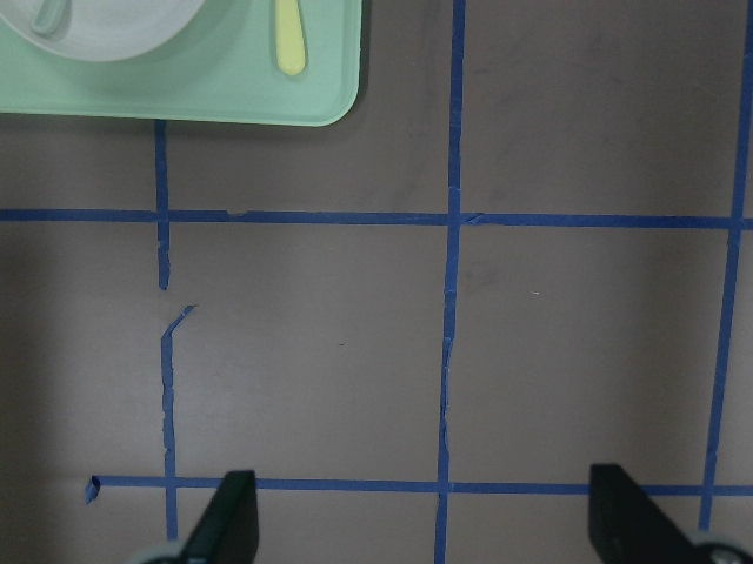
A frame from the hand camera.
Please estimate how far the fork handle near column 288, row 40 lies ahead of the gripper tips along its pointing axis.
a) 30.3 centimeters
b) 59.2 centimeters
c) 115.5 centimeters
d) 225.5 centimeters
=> a) 30.3 centimeters
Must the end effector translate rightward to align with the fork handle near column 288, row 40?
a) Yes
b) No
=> b) No
